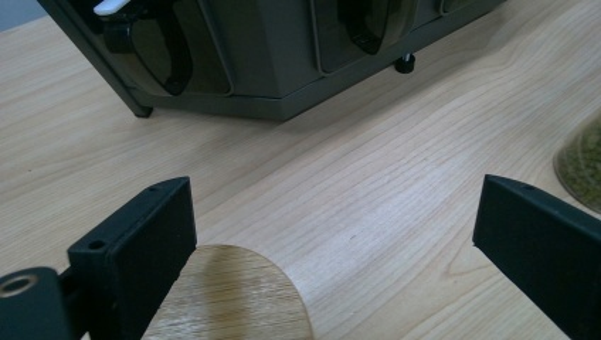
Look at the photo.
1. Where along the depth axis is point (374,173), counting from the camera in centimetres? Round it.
About 21 centimetres.
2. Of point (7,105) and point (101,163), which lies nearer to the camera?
Point (101,163).
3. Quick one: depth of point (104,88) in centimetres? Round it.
About 28 centimetres.
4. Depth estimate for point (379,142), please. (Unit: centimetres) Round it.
About 22 centimetres.
